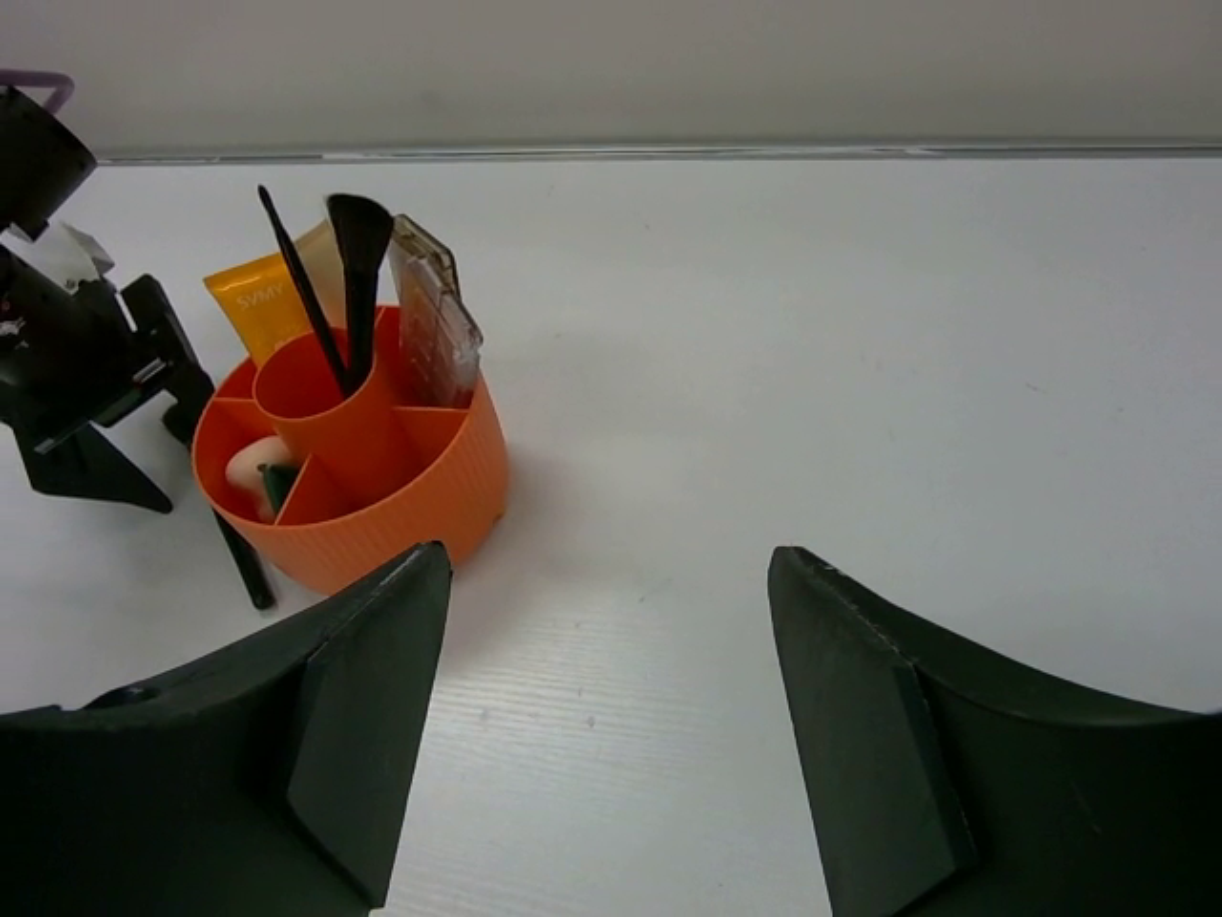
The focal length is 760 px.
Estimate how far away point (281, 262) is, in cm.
39.1
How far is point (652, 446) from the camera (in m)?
0.454
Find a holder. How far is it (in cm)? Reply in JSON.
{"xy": [417, 488], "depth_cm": 34.2}
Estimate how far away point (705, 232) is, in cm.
57.3
